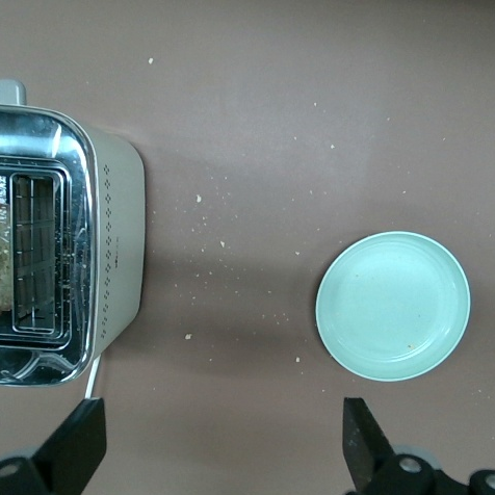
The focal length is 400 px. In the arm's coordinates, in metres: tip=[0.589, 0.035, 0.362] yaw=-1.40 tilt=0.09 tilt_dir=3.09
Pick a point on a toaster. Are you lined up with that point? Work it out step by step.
Toaster: pixel (27, 272)
Where the gripper would land: (248, 253)
Gap right in the picture: about -0.196 m
Gap up in the picture: about 0.015 m (as if seen from straight overhead; perspective puts the point's pixel below the landing spot)
Picture right, in the arm's axes = (cos(yaw), sin(yaw)) = (cos(-1.40), sin(-1.40)) = (0.170, -0.985)
Picture up, in the arm's axes = (-sin(yaw), cos(yaw)) = (0.985, 0.170)
Move = gap right * picture right + gap up * picture up = -0.196 * (0.170, -0.985) + 0.015 * (0.985, 0.170) = (-0.019, 0.196) m
New position = tip + move = (0.589, 0.035) + (-0.019, 0.196) = (0.570, 0.231) m
Length of the move = sqrt((-0.019)^2 + 0.196^2) = 0.197 m
Lined up (within 0.02 m)? 0.197 >= 0.02, so no
